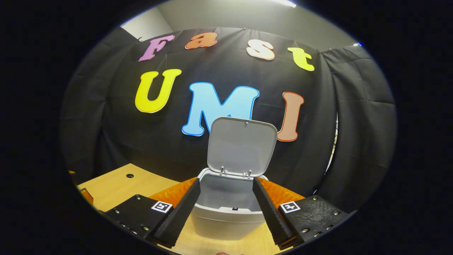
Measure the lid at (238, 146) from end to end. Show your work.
Physical size ≈ 18.5 cm
Edges: (208, 143), (273, 151)
Size in the image = √((273 - 208)² + (151 - 143)²) = 65 px
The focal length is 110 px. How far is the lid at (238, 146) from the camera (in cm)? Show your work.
Depth = focal length · physical size / size in the image = 110 · 18.5 / 65 = 31.3 cm
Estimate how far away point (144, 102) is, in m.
0.470
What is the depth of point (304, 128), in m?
0.524
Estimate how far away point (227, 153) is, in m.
0.310
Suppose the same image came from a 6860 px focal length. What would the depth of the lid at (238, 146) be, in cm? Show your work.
Depth = focal length · physical size / size in the image = 6860 · 18.5 / 65 = 1952.5 cm
